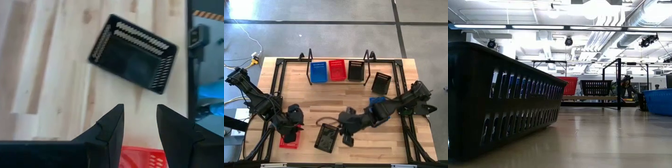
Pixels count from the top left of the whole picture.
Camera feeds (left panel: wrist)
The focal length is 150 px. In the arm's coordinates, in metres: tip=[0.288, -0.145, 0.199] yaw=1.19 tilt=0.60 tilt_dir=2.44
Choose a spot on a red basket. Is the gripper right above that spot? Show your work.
Red basket: at (139, 156)
Where the gripper would land: (112, 117)
Offset right in the picture ≈ 0.055 m
Offset up in the picture ≈ -0.079 m
Picture right, in the arm's axes = (cos(yaw), sin(yaw)) = (cos(1.19), sin(1.19)) = (0.372, 0.928)
Picture up, in the arm's axes = (-sin(yaw), cos(yaw)) = (-0.928, 0.372)
Move = offset right × picture right + offset up × picture up = 0.055 × (0.372, 0.928) + (-0.079) × (-0.928, 0.372) = (0.094, 0.022) m
Target = tip + move = (0.288, -0.145) + (0.094, 0.022) = (0.382, -0.123) m
Length of the move = √(0.094² + 0.022²) = 0.097 m
Lined up (within 0.02 m)? 0.097 ≥ 0.02, so no
